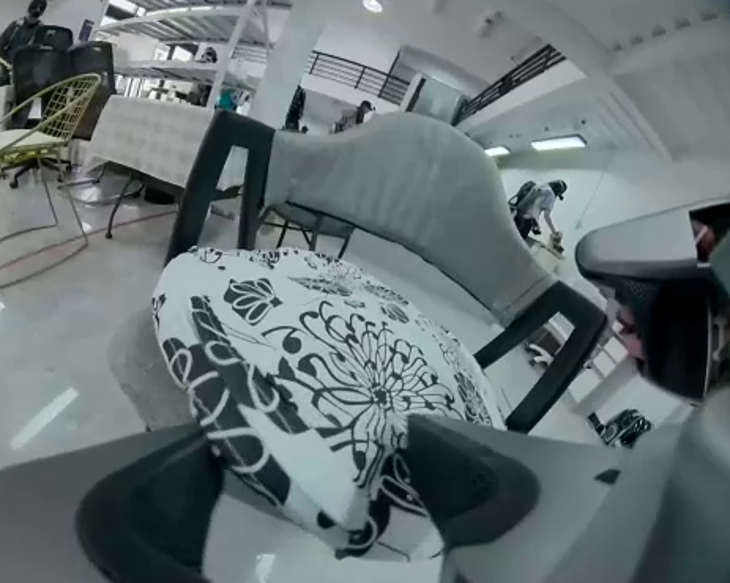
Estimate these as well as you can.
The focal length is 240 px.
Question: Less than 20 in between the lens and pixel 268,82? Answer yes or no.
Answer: No.

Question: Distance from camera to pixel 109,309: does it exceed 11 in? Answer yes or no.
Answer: Yes.

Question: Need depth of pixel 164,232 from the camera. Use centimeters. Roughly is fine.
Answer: 98 cm.

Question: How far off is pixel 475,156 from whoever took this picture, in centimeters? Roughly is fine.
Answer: 42 cm.

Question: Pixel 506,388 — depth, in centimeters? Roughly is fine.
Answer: 134 cm.

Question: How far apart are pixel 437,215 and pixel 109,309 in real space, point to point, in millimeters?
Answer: 958 mm.

